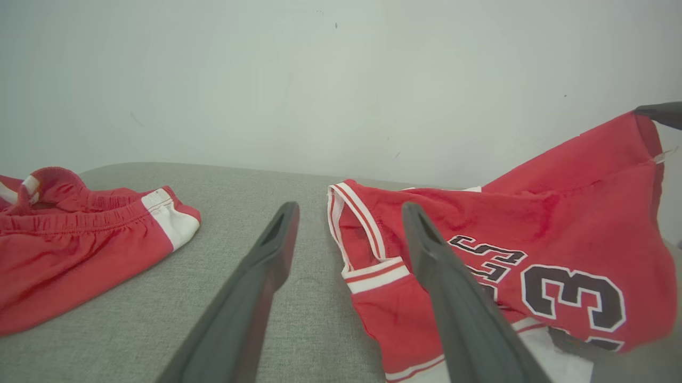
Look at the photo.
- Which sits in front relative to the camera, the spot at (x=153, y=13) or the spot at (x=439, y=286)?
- The spot at (x=439, y=286)
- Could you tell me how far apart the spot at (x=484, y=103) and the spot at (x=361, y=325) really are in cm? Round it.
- 61 cm
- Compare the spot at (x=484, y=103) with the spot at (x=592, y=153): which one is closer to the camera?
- The spot at (x=592, y=153)
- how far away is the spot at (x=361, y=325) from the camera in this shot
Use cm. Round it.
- 21 cm
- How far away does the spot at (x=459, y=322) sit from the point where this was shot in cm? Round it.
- 6 cm
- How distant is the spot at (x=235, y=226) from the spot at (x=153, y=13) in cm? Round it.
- 48 cm
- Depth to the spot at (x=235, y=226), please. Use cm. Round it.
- 29 cm
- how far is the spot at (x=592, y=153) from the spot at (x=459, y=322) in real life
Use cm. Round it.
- 32 cm
